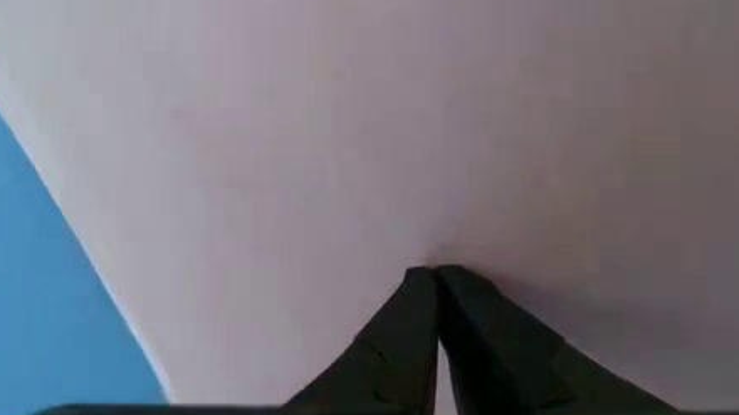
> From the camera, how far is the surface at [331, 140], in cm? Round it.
10 cm.
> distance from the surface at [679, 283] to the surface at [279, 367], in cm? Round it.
9 cm.
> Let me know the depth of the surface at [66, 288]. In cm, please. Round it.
16 cm.
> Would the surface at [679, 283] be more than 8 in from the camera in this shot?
No.
